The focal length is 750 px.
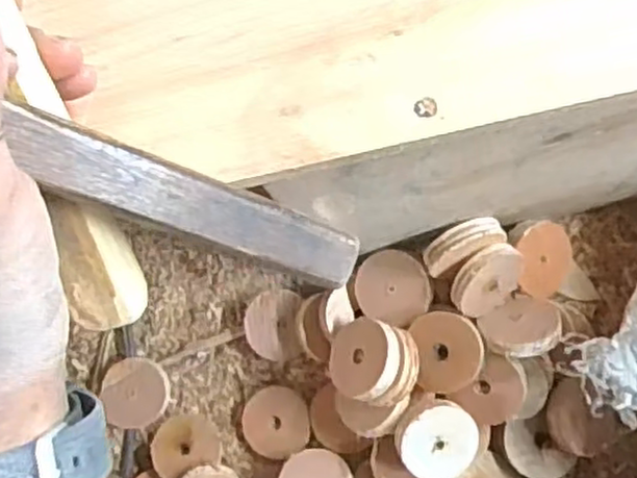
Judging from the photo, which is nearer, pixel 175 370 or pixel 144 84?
pixel 144 84

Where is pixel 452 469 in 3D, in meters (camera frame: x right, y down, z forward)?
(0.086, 0.147, 0.485)

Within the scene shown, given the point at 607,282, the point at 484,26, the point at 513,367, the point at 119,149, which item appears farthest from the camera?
the point at 607,282

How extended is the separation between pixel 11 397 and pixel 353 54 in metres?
0.156

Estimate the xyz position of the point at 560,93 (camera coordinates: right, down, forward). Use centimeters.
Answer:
(8.2, -4.9, 25.7)

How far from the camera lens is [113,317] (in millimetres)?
251

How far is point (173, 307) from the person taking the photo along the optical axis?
0.580 meters

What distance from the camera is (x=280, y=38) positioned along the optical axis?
10.41 inches

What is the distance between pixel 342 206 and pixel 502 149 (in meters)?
0.081

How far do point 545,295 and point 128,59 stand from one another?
0.352 meters

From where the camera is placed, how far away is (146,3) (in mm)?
272

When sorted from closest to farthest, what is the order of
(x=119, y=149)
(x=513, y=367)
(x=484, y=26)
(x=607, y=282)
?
(x=119, y=149), (x=484, y=26), (x=513, y=367), (x=607, y=282)

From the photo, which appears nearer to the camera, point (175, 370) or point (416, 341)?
point (416, 341)

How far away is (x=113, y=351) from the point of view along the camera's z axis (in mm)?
588

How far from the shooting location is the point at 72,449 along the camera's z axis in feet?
0.768

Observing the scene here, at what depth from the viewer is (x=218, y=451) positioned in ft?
1.823

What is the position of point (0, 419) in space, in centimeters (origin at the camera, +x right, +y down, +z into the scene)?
(-9.4, 5.3, 21.8)

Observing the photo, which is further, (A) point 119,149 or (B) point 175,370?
(B) point 175,370

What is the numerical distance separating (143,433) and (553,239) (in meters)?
0.334

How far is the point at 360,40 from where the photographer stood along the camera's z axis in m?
0.261

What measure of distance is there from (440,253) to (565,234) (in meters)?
0.115

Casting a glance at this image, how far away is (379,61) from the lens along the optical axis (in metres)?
0.259

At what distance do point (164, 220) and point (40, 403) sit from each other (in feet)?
0.222
